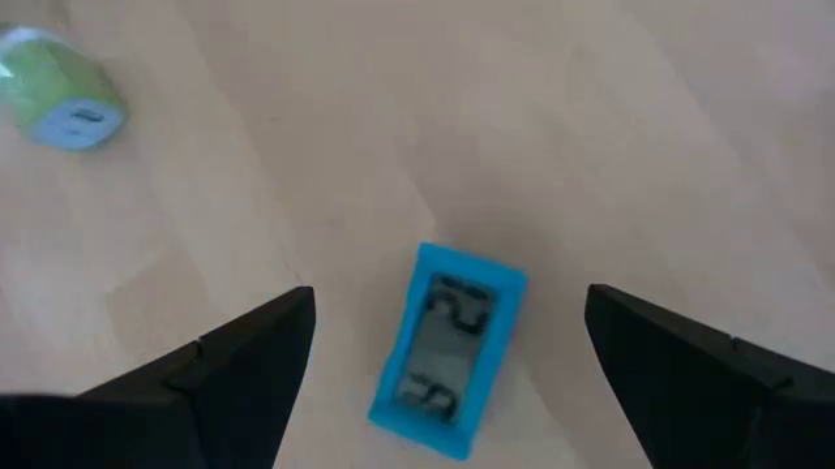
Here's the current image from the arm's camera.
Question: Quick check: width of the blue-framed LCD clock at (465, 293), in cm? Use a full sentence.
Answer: The true width of the blue-framed LCD clock at (465, 293) is 3.2 centimeters.

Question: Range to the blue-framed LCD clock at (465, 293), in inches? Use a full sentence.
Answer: The blue-framed LCD clock at (465, 293) sits 5.3 inches from the camera.

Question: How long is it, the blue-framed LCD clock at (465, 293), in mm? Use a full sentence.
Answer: The longest side of the blue-framed LCD clock at (465, 293) is approximately 59 millimeters.

